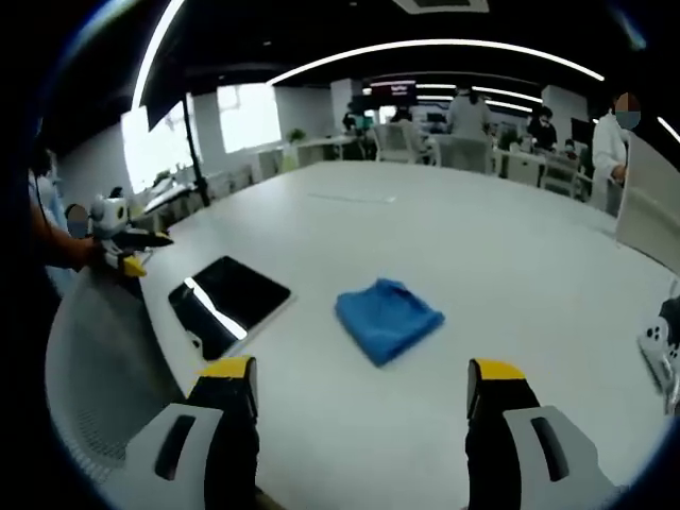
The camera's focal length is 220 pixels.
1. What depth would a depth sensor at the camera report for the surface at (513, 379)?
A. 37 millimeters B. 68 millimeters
B.
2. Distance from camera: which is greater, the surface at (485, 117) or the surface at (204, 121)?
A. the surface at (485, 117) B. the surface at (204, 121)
B.
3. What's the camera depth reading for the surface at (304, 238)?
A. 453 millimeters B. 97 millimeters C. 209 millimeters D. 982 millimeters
A.
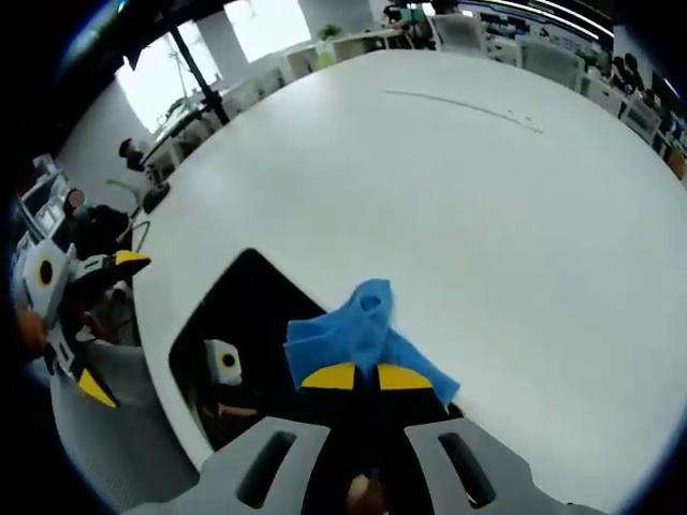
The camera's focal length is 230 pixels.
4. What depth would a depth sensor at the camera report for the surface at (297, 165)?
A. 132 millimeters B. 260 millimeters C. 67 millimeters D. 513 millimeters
B.
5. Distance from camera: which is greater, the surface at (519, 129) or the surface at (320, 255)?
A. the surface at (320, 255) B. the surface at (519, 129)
B.
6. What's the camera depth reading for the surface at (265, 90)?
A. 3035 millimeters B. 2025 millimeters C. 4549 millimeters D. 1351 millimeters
A.
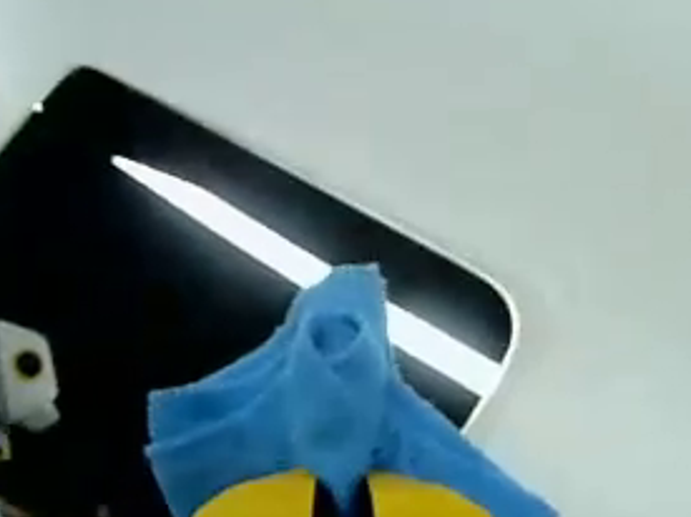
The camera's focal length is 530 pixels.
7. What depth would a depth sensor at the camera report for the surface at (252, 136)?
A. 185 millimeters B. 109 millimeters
A.
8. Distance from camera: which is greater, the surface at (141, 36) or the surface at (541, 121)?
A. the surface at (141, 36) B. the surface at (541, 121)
A.
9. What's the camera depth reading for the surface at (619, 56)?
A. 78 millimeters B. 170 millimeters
B.
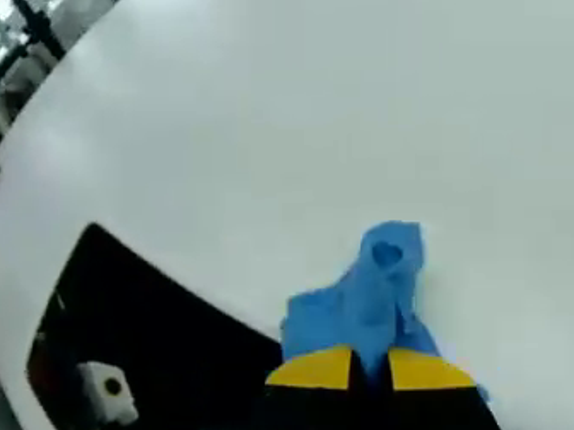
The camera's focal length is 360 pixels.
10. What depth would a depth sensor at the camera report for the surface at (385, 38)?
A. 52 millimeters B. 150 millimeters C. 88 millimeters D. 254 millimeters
D.
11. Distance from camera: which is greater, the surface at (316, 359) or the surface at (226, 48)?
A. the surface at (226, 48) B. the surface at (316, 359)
A.
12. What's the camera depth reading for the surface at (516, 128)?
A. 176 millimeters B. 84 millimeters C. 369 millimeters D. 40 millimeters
A.
